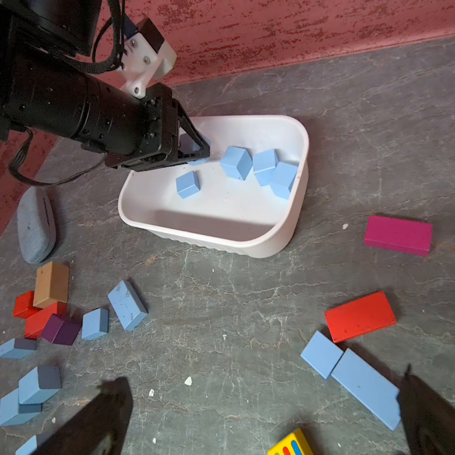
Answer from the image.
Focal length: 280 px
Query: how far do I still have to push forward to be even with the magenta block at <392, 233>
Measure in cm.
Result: About 19.4 centimetres, forward only.
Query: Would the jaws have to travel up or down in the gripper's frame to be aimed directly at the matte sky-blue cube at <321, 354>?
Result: Go down.
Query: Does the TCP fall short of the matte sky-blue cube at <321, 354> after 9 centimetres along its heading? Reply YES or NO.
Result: YES
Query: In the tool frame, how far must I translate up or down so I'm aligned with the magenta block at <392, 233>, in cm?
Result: You'd move 3.3 centimetres down.
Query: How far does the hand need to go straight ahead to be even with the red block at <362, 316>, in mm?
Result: 142 millimetres.
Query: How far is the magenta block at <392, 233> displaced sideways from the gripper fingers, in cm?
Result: From here, 13.3 centimetres right.
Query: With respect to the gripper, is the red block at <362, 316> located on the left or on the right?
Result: Confirmed: right.
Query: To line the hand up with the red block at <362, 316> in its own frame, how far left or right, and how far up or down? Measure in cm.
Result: Move 9.5 centimetres right and 9.0 centimetres down.
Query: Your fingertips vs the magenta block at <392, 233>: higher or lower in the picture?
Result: In the picture, the fingertips appear lower than the magenta block at <392, 233>.
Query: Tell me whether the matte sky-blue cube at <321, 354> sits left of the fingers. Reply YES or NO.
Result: NO
